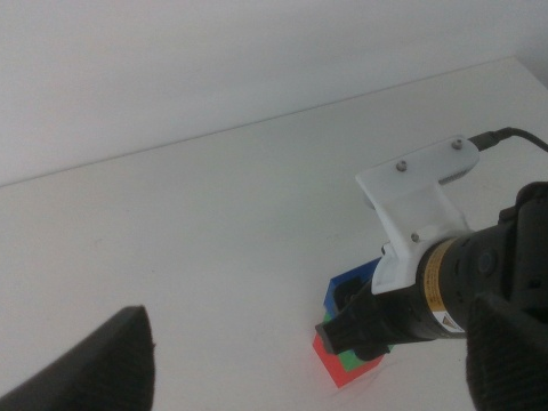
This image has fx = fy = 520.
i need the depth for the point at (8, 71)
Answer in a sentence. The distance between the lens and the point at (8, 71) is 0.545 meters.
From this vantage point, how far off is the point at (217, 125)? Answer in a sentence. Looking through the camera, the point at (217, 125) is about 0.709 meters away.
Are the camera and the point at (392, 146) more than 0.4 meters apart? Yes
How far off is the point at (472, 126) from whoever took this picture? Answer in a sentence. As far as I can tell, the point at (472, 126) is 0.786 meters from the camera.
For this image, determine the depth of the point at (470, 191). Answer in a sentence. The range from the camera to the point at (470, 191) is 0.702 meters.
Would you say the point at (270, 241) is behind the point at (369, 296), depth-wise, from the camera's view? Yes
